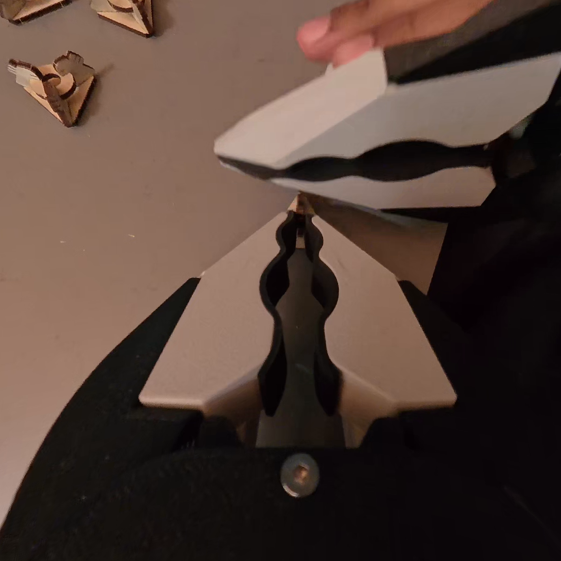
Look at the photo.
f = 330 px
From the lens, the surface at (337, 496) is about 50 millimeters away.
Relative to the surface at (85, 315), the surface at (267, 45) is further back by 28 millimeters.
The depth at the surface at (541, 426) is 144 millimeters.
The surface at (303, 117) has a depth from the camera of 93 millimeters.
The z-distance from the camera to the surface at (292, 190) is 159 millimeters.
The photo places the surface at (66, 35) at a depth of 163 millimeters.
